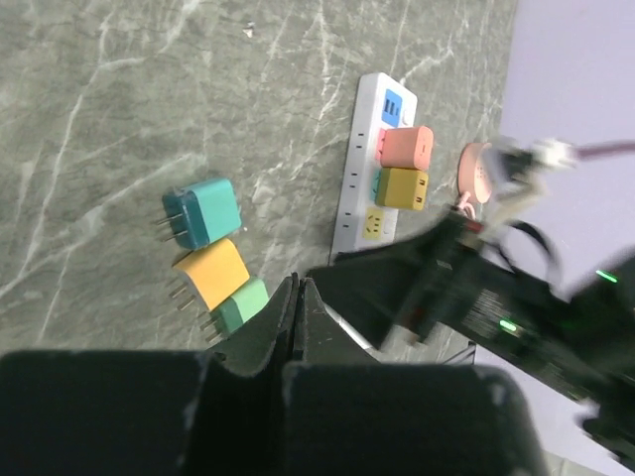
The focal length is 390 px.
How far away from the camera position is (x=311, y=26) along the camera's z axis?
0.353m

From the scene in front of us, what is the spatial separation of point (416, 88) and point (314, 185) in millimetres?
224

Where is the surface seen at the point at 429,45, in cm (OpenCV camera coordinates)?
(14.9, -25.7, 50.7)

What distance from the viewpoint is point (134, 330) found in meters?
0.276

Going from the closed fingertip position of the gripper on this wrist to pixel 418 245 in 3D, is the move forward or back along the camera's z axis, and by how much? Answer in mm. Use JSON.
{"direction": "forward", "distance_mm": 95}

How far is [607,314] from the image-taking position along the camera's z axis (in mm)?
197

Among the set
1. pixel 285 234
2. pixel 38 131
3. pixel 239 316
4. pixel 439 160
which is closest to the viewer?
pixel 38 131

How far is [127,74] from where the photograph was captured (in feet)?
0.809

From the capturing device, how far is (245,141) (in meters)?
0.321

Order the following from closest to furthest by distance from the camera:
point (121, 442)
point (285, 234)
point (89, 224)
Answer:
1. point (121, 442)
2. point (89, 224)
3. point (285, 234)

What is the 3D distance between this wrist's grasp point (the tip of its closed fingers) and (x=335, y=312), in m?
0.131

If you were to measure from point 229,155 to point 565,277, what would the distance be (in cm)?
67.0

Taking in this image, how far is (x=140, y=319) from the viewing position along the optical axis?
0.278 meters

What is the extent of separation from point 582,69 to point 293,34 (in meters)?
0.604

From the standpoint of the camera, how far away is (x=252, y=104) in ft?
1.050

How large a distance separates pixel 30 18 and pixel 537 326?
345mm

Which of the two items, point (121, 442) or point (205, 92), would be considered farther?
point (205, 92)

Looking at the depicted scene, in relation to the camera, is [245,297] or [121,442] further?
[245,297]

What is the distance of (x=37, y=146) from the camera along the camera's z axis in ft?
0.714

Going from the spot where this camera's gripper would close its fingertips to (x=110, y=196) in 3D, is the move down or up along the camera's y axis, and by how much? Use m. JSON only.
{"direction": "up", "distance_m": 0.046}

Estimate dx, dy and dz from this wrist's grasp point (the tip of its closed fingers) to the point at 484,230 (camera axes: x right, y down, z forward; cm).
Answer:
(11.4, -2.4, 10.0)

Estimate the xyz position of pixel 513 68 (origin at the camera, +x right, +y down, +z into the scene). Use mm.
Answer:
(383, -334, 747)

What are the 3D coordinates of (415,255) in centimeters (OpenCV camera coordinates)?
(6.2, 0.9, 24.5)

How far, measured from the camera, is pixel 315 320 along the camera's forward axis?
10.0 centimetres

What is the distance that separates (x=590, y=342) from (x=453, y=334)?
21.64 inches

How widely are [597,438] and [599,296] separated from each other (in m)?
0.107

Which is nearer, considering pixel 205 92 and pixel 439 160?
pixel 205 92
